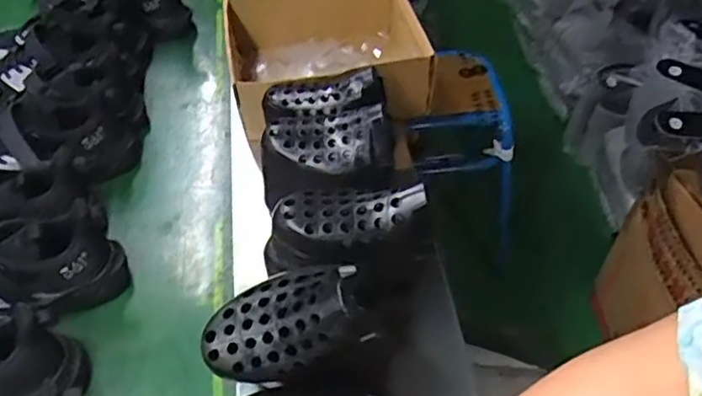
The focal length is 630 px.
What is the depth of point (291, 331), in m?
0.46
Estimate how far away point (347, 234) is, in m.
0.60
